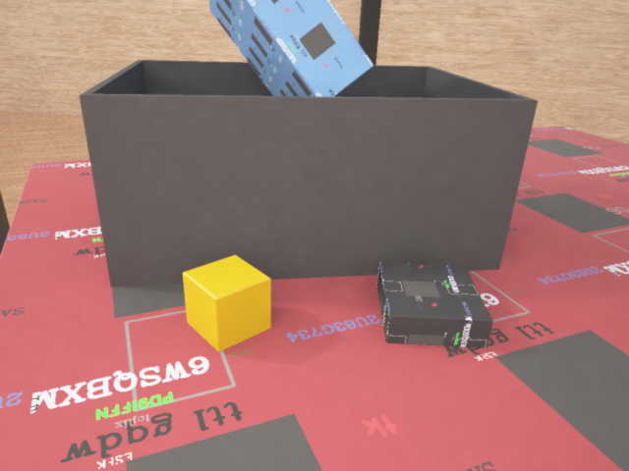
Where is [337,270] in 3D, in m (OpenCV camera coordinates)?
(0.022, 0.034, 0.471)

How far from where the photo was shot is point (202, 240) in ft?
1.43

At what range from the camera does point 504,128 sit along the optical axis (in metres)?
0.43

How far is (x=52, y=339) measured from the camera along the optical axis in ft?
1.22

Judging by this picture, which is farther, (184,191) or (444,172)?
(444,172)

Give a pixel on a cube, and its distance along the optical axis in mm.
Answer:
(227, 301), 352 mm

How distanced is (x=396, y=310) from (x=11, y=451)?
26.5 cm

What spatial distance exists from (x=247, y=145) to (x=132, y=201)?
0.11 m

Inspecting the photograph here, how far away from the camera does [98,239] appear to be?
0.53 meters

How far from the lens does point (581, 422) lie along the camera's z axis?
1.035 feet

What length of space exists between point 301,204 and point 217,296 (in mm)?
128

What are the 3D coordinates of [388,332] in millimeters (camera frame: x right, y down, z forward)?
(58, 75, 377)

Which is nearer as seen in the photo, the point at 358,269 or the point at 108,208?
the point at 108,208

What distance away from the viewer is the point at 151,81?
0.61 metres

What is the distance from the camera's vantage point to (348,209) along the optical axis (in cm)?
44.5

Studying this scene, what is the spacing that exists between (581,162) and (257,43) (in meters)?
0.67

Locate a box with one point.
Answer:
[431, 306]

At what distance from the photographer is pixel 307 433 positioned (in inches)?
11.78

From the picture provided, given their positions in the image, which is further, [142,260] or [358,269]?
[358,269]
